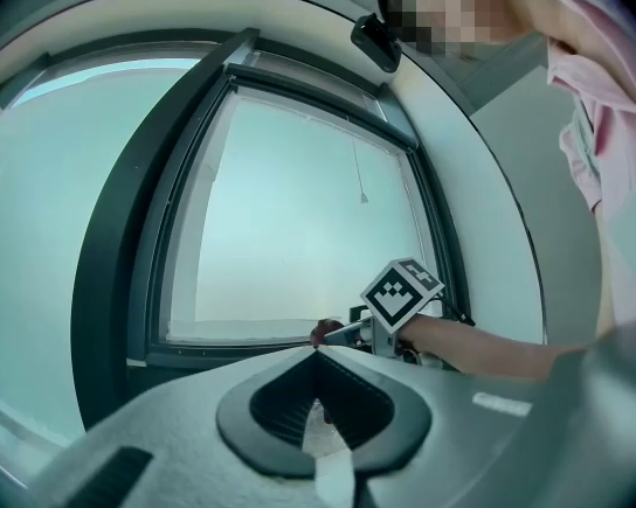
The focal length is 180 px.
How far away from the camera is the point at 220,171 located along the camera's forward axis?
1.237 ft

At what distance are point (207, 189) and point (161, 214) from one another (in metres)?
0.149

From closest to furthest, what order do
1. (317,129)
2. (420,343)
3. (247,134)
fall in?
(420,343) → (247,134) → (317,129)

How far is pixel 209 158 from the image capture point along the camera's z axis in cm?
37.1

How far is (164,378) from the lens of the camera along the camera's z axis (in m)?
0.174

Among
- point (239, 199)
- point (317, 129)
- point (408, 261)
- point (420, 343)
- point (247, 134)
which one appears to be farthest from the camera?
point (317, 129)

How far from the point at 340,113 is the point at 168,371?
838 millimetres

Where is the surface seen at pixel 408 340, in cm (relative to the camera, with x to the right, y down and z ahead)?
(11.6, 10.9, 19.8)

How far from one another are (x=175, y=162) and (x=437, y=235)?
2.611 feet

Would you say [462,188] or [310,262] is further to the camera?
[462,188]

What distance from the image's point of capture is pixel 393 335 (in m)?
0.204

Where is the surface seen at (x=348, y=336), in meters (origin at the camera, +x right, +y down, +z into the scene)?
(0.048, 0.126, 0.252)

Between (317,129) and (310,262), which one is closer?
(310,262)

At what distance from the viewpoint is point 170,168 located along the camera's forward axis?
24.8cm

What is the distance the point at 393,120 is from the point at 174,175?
3.709ft

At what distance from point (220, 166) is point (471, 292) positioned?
0.886 metres

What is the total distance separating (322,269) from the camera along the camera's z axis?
0.422m

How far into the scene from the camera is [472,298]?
515 mm

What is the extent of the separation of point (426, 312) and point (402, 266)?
19.24 inches

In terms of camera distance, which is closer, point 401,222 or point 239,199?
point 239,199

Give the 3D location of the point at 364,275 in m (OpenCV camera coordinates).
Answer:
(0.126, 0.057, 0.473)

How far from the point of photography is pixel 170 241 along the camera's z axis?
0.822ft

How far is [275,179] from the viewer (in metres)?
0.436
